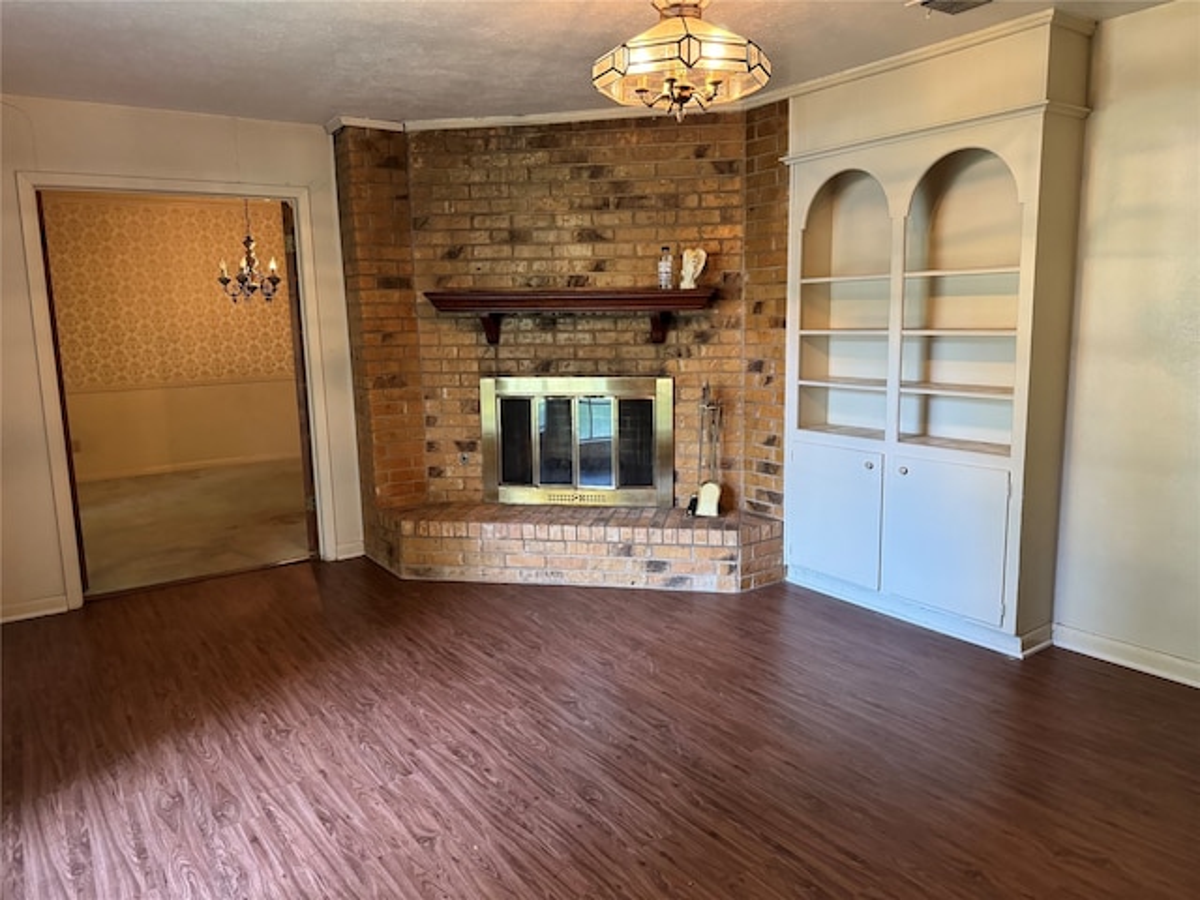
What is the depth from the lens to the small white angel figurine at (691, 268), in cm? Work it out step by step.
Opposite edges: (695, 247), (692, 289)
Actual size across the view ≈ 21.4 cm
Size in the image = √((695 − 692)² + (289 − 247)²) = 42 px
Focal length ≈ 800 px
Distance = focal length × actual size ÷ size in the image = 800 × 21.4 ÷ 42 = 407.6 cm
